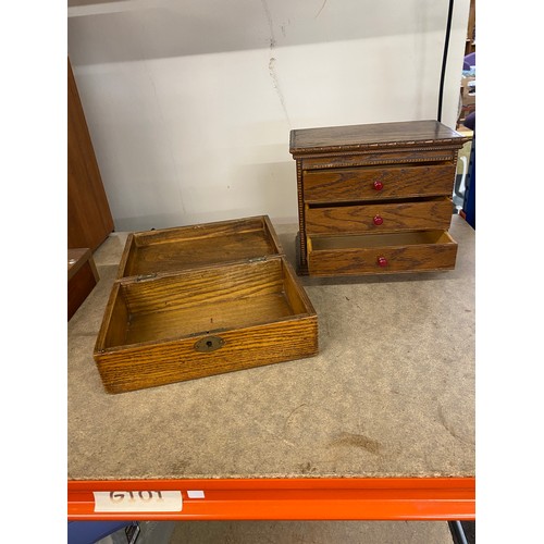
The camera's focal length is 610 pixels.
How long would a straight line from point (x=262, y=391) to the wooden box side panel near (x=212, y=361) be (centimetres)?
7.7
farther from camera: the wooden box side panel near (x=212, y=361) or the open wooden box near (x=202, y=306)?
open wooden box
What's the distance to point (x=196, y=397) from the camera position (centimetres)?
76.5
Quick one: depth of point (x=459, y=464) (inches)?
26.0
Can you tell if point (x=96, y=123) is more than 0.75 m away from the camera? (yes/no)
Yes
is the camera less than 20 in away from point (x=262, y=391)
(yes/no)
No
